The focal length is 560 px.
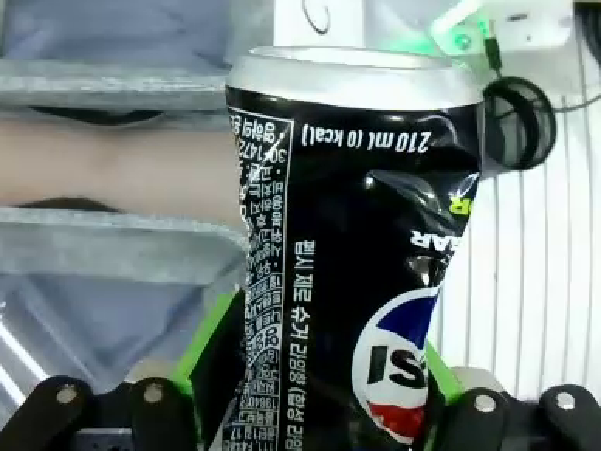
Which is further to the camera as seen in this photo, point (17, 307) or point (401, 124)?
point (17, 307)

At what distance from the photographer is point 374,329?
0.11 m

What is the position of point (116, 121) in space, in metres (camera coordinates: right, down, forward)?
(-0.125, -0.070, 0.361)

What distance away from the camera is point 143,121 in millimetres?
365

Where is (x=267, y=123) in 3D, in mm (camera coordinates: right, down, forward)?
(-6, -19, 101)

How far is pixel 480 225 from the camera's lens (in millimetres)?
407

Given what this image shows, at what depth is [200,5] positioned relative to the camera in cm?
36.6

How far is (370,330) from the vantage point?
4.36 inches

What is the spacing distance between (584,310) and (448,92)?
39.4cm

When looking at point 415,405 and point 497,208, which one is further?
point 497,208

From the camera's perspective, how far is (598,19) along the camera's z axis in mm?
437

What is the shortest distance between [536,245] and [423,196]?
355 millimetres

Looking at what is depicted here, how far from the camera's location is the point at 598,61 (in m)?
0.45

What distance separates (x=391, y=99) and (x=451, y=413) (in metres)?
0.06

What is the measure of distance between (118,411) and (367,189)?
0.07m

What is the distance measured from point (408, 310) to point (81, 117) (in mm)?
315

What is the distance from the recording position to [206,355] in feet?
0.41

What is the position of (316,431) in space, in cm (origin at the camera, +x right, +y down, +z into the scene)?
(0.4, 4.6, 11.8)

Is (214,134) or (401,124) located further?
(214,134)

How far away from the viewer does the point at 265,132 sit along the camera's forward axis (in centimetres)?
10.2
